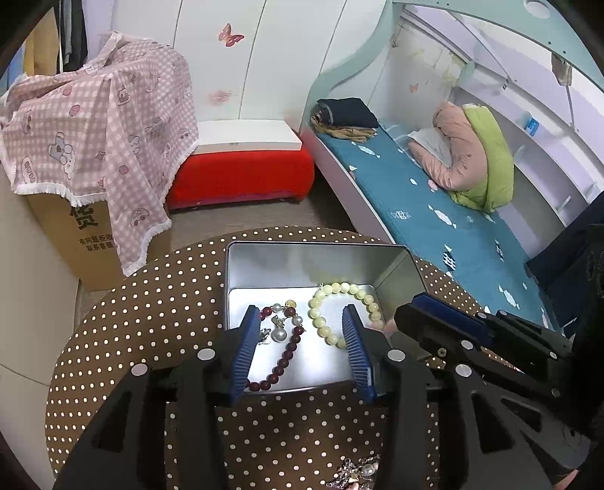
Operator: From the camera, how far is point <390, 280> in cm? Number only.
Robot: 20.1
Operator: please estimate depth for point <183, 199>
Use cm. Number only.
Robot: 101.5
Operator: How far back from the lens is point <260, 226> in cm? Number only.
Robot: 119.6
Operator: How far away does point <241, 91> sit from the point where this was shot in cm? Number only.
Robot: 100.0
